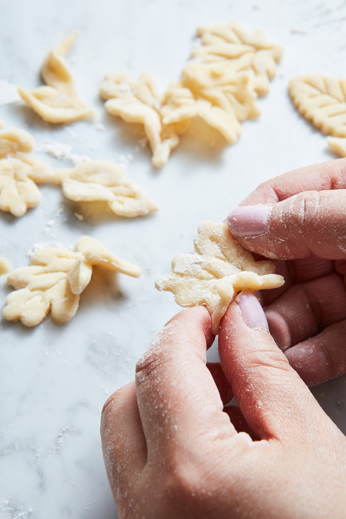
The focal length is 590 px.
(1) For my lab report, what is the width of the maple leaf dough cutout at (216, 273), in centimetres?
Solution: Approx. 4.0cm.
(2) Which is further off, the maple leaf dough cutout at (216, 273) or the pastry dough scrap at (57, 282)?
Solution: The pastry dough scrap.
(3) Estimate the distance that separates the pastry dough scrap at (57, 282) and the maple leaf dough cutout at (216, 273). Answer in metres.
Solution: Approx. 0.073m.
